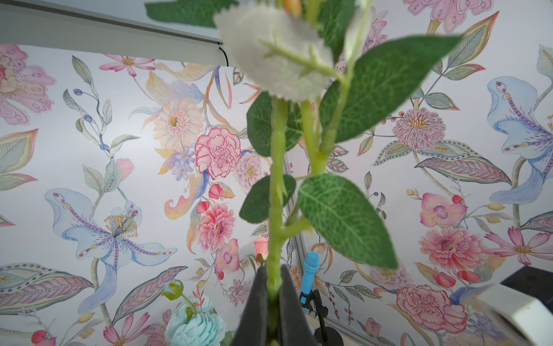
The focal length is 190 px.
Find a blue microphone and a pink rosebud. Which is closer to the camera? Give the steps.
Blue microphone: at (312, 262), depth: about 60.4 cm
Pink rosebud: at (444, 280), depth: about 50.1 cm
Compare the depths: 50.1 < 60.4
Closer: pink rosebud
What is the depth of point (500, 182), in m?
0.395
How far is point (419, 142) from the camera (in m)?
0.472
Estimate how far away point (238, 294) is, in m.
0.619
